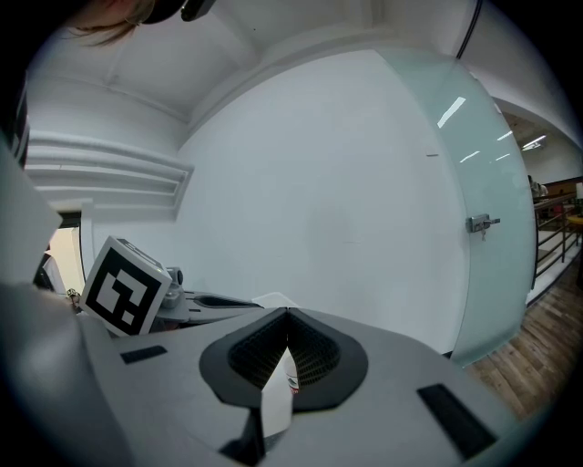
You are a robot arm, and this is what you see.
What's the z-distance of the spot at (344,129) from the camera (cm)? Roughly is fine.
Close to 65 cm.
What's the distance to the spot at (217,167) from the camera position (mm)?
Looks like 1009 mm.
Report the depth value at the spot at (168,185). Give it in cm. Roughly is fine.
The depth is 120 cm.
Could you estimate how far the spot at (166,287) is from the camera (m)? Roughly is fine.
0.08 m.
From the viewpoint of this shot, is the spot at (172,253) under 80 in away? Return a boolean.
true
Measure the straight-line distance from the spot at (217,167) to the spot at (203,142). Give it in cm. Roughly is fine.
41 cm or so.
